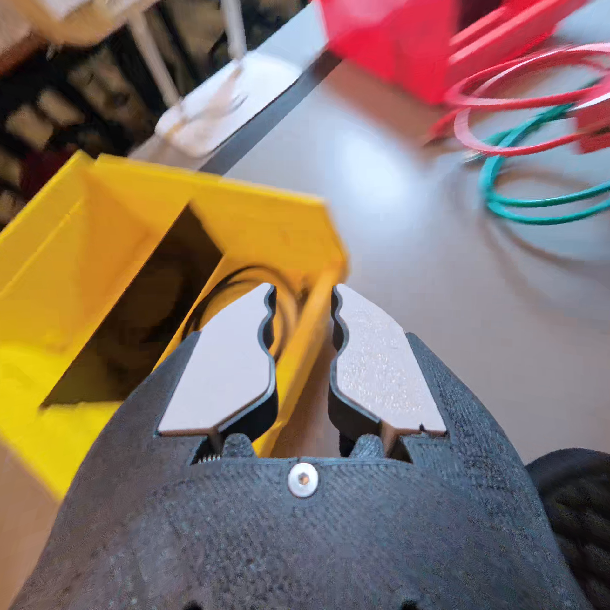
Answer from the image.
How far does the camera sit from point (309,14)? About 489 millimetres.
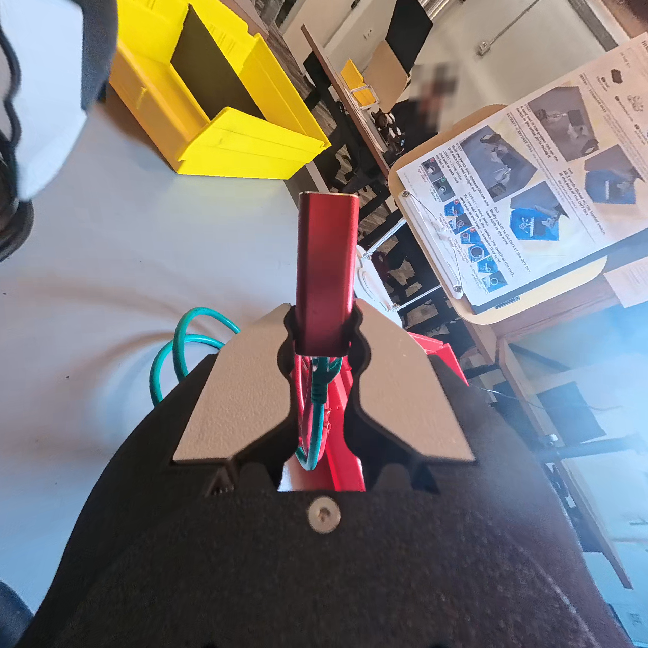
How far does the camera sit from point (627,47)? About 438 millimetres.
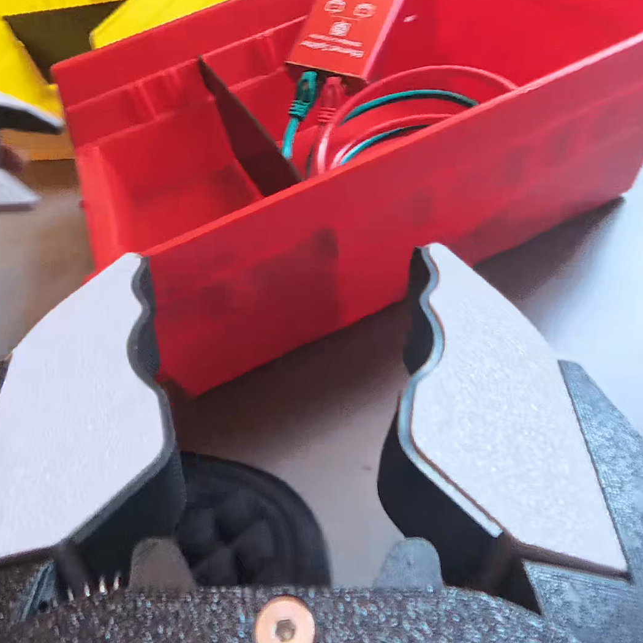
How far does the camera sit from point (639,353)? About 228 millimetres.
